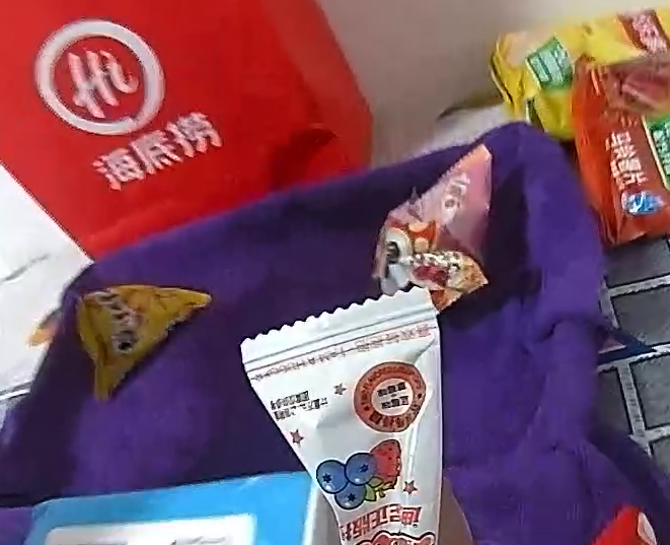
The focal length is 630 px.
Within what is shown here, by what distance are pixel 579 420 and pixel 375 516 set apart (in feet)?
0.385

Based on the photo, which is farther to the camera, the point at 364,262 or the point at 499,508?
the point at 364,262

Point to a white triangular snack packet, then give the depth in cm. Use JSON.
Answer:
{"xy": [357, 431], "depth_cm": 11.4}

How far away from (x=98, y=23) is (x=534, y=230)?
27.0cm

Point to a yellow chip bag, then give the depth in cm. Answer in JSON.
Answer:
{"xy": [566, 55], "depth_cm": 34.8}

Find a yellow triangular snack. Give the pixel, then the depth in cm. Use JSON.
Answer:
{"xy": [130, 328], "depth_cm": 37.0}

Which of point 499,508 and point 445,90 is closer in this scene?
point 499,508

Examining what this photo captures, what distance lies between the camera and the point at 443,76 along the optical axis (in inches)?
18.65

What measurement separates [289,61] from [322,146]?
0.064 metres

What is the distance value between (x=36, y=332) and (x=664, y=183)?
1.596 ft

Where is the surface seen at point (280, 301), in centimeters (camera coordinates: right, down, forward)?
(-3.2, 1.7, 36.6)

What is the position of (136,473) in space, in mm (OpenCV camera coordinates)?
(-112, 105, 320)

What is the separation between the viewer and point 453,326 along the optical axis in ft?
0.970

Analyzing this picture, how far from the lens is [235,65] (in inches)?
13.87

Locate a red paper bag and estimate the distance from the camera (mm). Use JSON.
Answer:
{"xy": [140, 45], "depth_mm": 341}

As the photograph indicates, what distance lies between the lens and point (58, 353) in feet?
1.294

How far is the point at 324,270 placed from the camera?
0.366m

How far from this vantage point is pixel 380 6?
1.442ft

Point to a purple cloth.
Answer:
[303,308]

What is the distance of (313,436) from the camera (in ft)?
0.379

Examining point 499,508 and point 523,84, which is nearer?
point 499,508

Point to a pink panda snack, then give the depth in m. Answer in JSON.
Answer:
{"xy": [433, 237], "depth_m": 0.275}

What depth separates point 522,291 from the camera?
0.287 metres
